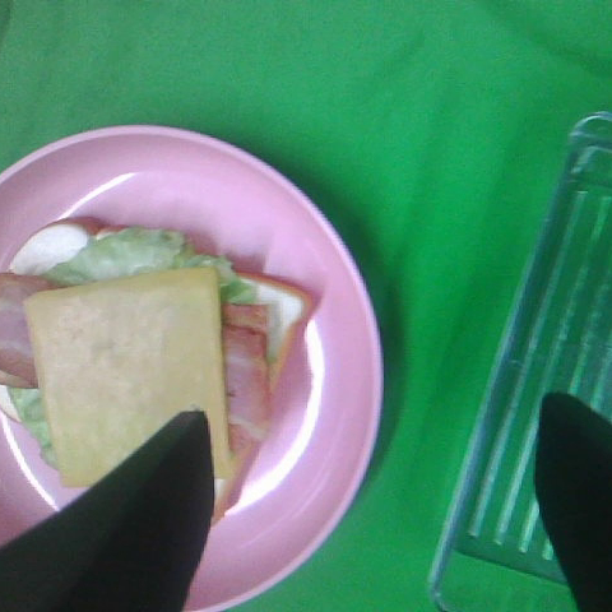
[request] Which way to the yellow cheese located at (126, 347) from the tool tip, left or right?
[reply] left
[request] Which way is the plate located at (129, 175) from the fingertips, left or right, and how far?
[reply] That's 10.3 cm left.
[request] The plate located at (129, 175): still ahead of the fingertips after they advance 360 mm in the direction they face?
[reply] no
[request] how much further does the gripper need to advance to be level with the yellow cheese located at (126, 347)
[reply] Roughly 14.8 cm.
